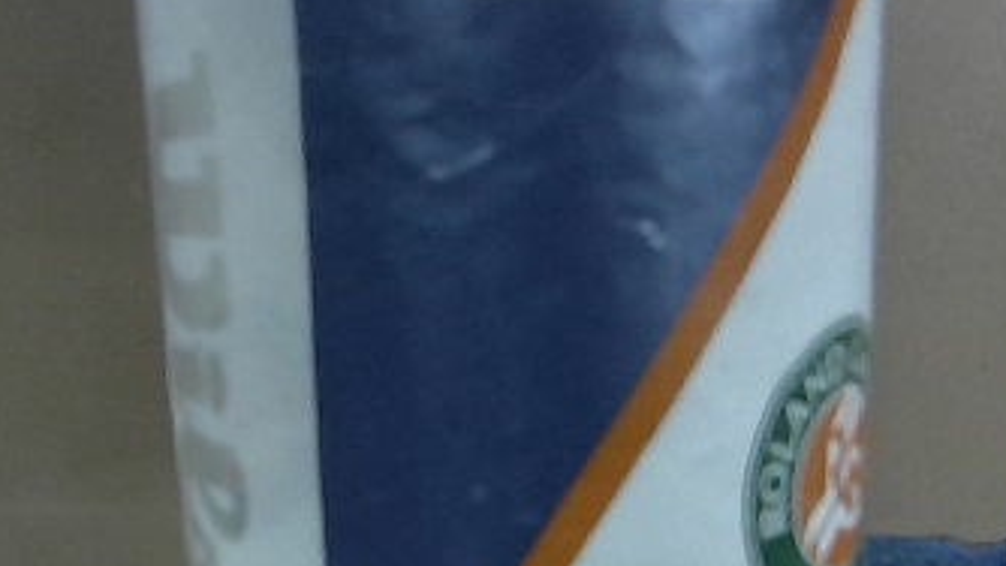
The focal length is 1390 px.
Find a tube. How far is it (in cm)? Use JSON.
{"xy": [507, 4], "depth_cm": 10.1}
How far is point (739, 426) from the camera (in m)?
0.114
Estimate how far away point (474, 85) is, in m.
0.103
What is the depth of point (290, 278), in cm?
11.1
